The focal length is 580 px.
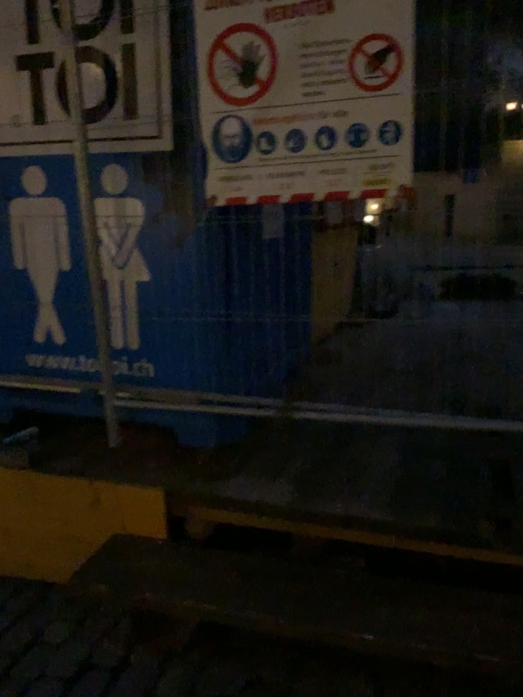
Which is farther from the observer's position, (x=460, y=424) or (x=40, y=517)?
(x=40, y=517)

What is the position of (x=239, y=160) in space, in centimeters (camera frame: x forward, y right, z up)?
(170, -6, 52)

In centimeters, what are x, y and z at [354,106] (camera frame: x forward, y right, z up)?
(157, 25, 63)

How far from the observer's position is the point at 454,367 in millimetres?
3234

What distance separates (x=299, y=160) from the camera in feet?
5.40

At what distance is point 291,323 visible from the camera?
287 centimetres

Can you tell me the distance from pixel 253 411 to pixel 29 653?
105 centimetres

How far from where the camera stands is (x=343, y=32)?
153 cm

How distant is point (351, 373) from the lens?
10.2 feet

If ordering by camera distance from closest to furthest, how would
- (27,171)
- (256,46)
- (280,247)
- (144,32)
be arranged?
(256,46), (144,32), (27,171), (280,247)

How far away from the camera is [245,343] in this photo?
2.19 metres

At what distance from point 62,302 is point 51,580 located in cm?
105

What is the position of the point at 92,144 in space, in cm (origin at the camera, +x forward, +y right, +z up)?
(194, -56, 65)

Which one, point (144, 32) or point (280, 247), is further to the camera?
point (280, 247)

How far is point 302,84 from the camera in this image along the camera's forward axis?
5.22ft

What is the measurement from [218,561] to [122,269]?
1.01 meters

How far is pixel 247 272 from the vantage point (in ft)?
7.07

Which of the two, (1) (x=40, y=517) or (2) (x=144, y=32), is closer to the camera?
(2) (x=144, y=32)

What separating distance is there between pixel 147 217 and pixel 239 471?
933 millimetres

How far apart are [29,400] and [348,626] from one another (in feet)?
4.65

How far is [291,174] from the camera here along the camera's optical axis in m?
1.66

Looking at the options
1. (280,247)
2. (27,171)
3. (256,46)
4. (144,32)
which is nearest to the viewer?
(256,46)

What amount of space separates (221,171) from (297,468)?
1054 mm
